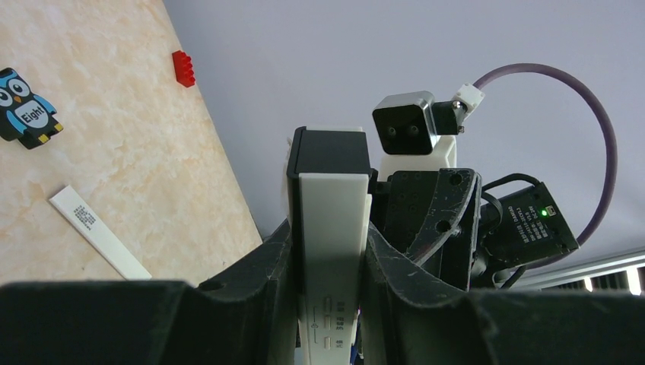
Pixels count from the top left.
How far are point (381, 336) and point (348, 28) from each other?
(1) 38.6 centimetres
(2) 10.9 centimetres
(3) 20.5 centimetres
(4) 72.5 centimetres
4
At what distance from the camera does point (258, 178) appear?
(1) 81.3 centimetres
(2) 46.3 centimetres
1
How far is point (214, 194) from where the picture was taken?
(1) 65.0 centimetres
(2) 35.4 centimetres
1
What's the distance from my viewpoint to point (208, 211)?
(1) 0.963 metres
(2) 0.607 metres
2
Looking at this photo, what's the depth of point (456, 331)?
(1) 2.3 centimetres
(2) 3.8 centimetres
2
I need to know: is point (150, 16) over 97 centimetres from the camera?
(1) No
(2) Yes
1
